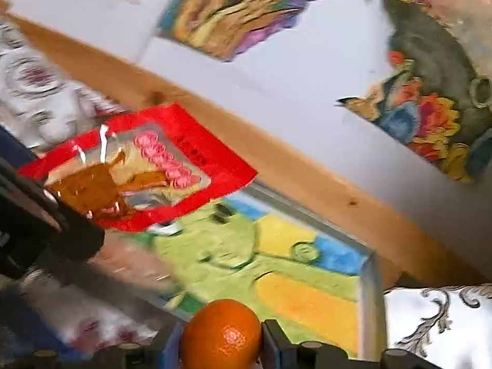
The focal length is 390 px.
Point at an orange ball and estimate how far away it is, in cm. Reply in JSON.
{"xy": [222, 338], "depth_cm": 13.0}
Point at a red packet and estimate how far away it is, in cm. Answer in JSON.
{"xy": [150, 166], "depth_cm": 19.1}
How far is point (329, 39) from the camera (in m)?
0.48
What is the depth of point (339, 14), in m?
0.46
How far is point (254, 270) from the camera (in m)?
0.38
